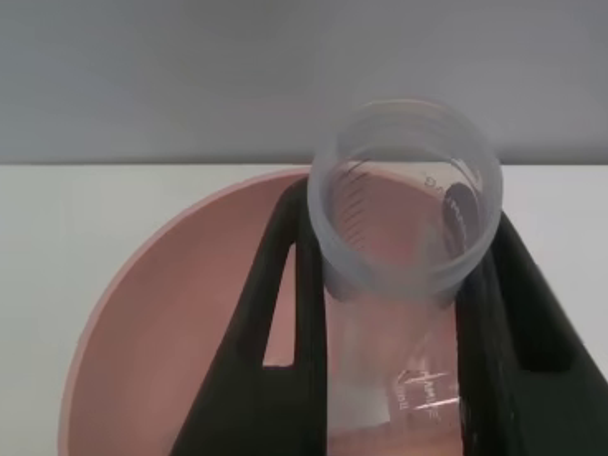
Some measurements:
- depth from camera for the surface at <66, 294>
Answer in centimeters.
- The depth is 26.1 cm.
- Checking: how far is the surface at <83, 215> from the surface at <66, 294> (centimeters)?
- 4.5 cm
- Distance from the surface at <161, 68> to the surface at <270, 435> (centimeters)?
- Roughly 20.3 cm.
